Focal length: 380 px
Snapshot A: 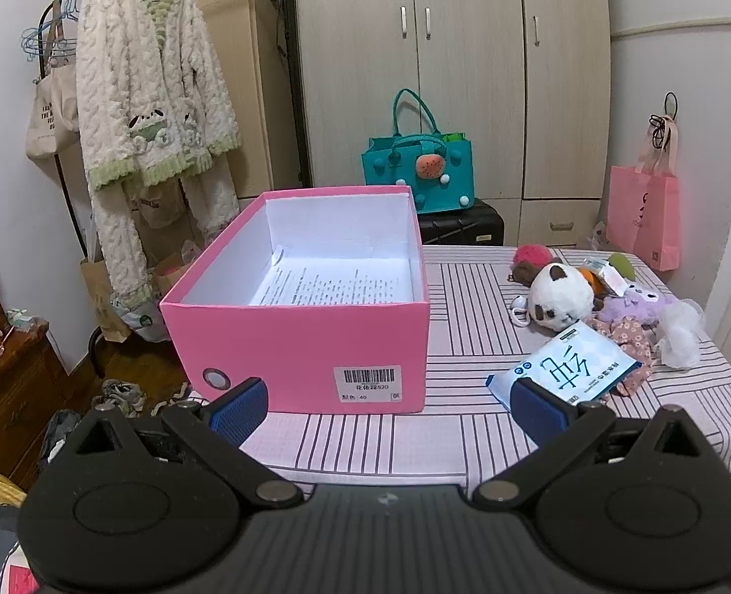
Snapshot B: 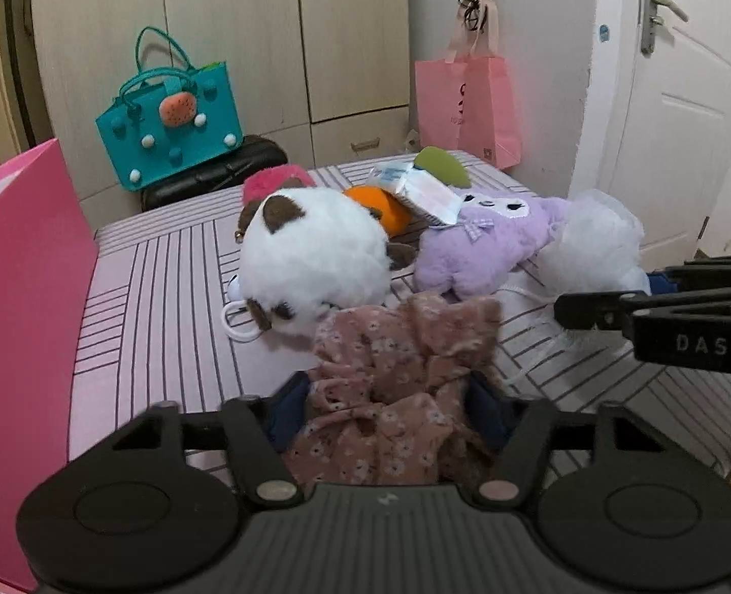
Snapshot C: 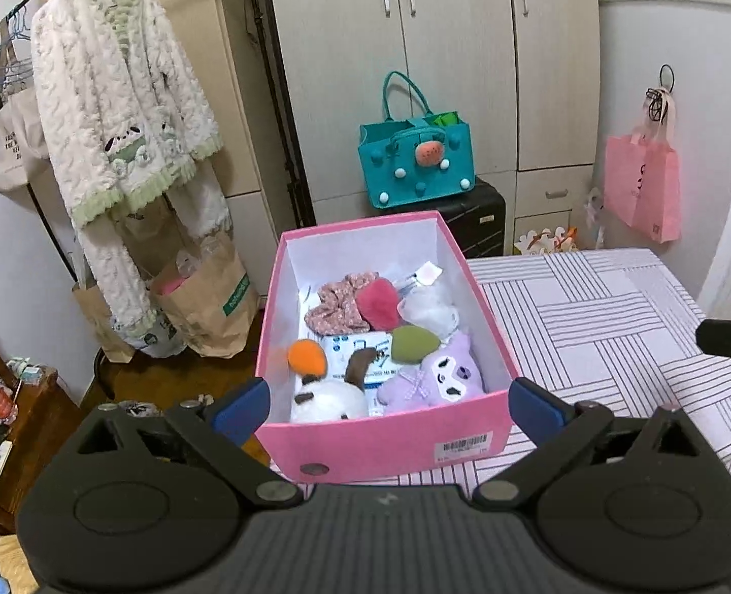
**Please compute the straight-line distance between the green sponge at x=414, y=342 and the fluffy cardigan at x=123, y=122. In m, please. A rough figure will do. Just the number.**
0.79

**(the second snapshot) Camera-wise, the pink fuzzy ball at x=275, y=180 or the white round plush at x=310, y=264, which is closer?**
white round plush

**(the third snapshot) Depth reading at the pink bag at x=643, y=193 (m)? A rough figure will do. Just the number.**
0.83

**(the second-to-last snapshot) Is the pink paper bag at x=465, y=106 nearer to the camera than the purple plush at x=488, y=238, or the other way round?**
purple plush

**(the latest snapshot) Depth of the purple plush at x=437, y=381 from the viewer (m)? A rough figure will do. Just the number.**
0.34

